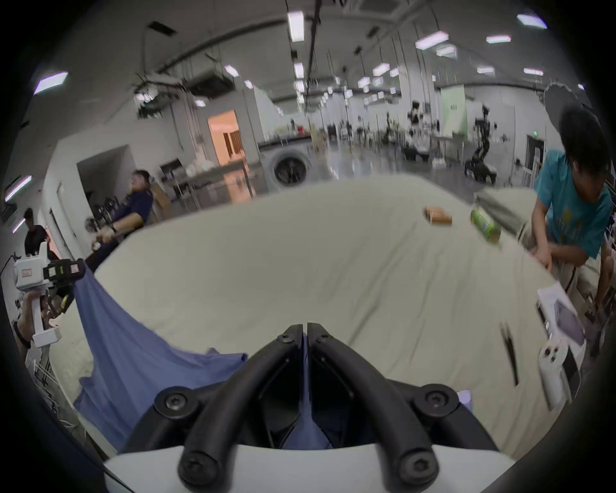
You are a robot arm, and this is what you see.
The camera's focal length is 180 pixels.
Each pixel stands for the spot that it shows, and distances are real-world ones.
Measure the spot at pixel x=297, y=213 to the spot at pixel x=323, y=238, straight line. It's about 7.9 inches.
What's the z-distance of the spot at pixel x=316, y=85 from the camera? Around 212.2 inches.
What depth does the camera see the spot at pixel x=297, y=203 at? I'd say 28.7 inches.
